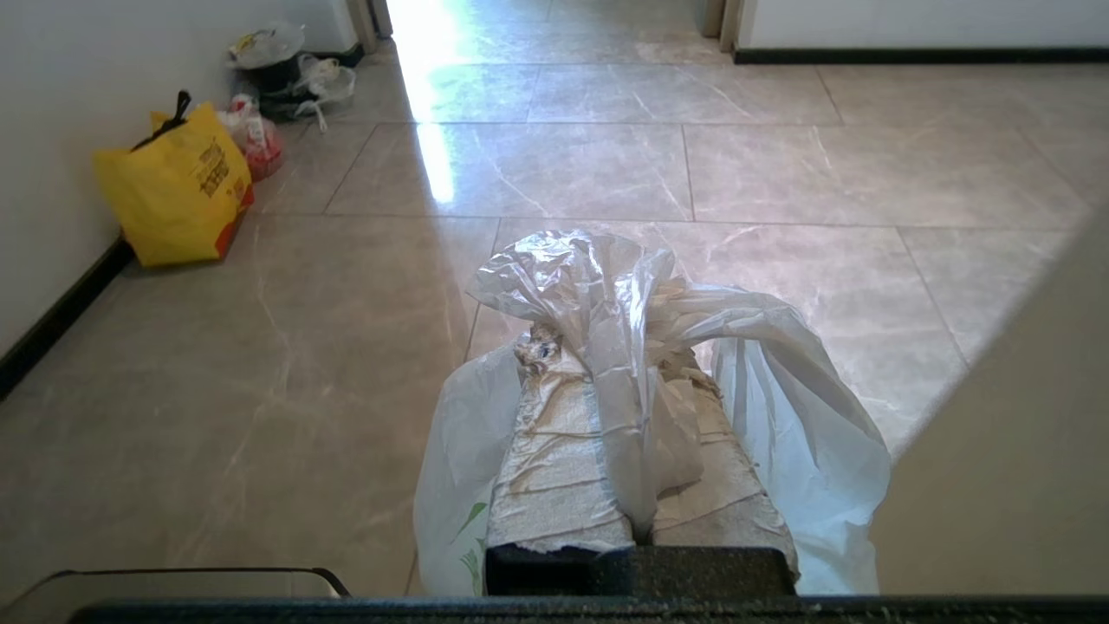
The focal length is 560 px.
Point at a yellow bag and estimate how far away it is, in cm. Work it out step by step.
Pixel: (172, 186)
Edges: (122, 227), (241, 151)
Apparent span = √((241 − 122)² + (227 − 151)²) = 141 px
Real span ≈ 28.5 cm
Distance from the camera = focal length × real span ÷ apparent span = 560 × 28.5 ÷ 141 = 113.2 cm
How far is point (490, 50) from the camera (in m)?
1.881
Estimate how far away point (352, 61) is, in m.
1.841
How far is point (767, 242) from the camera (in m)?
1.152
